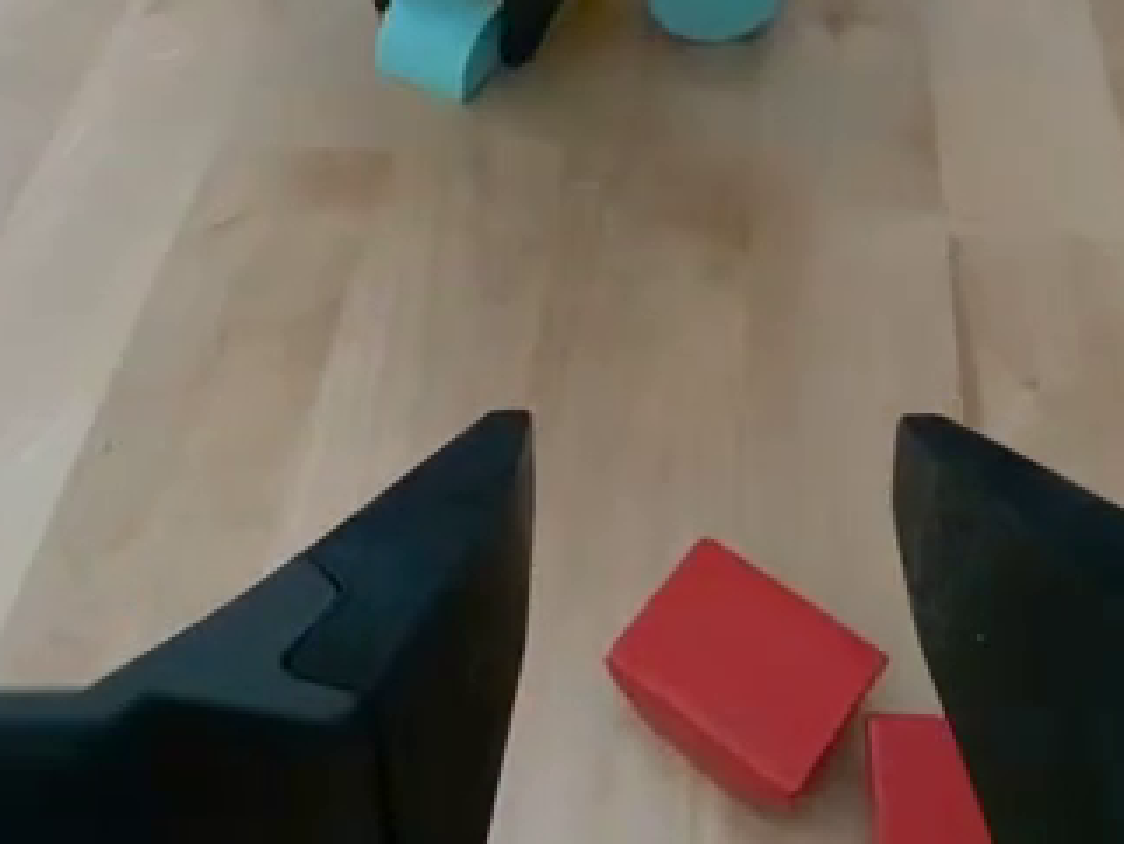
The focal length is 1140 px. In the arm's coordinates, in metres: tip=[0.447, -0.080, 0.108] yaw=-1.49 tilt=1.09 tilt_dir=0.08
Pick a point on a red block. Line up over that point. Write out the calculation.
Red block: pixel (747, 663)
Spot straight below the gripper: (672, 832)
Offset right in the picture ≈ 0.013 m
Offset up in the picture ≈ 0.020 m
Picture right, in the arm's axes = (cos(yaw), sin(yaw)) = (cos(-1.49), sin(-1.49)) = (0.081, -0.997)
Picture up, in the arm's axes = (-sin(yaw), cos(yaw)) = (0.997, 0.081)
Move = offset right · picture right + offset up · picture up = 0.013 · (0.081, -0.997) + 0.020 · (0.997, 0.081) = (0.021, -0.011) m
Target = tip + move = (0.447, -0.080) + (0.021, -0.011) = (0.468, -0.091) m
Distance to move = √(0.021² + (-0.011)²) = 0.024 m
Lined up before the move (within 0.02 m)? 0.024 ≥ 0.02, so no
